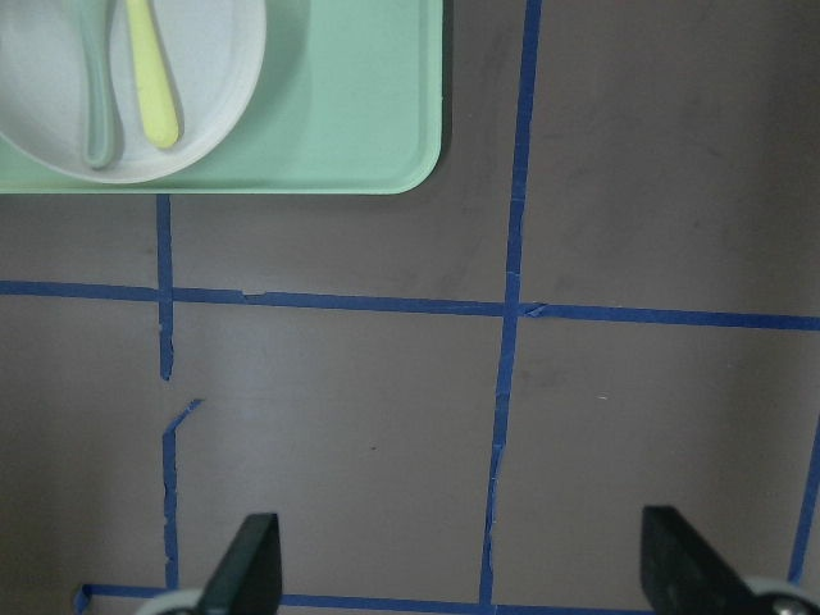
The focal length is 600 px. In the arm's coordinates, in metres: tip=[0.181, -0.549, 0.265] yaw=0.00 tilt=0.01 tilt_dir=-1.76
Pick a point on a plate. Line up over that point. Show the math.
Plate: pixel (212, 37)
Spot straight below the gripper: (433, 346)
Gap right in the image ≈ -0.141 m
Gap up in the image ≈ 0.209 m
Image right, in the arm's axes = (cos(yaw), sin(yaw)) = (cos(0.00), sin(0.00)) = (1.000, 0.000)
Image up, in the arm's axes = (-sin(yaw), cos(yaw)) = (0.000, 1.000)
Move = gap right × image right + gap up × image up = -0.141 × (1.000, 0.000) + 0.209 × (0.000, 1.000) = (-0.141, 0.209) m
Goal = tip + move = (0.181, -0.549) + (-0.141, 0.209) = (0.040, -0.340) m
Length of the move = √((-0.141)² + 0.209²) = 0.252 m
Lined up already (within 0.02 m)? 0.252 ≥ 0.02, so no
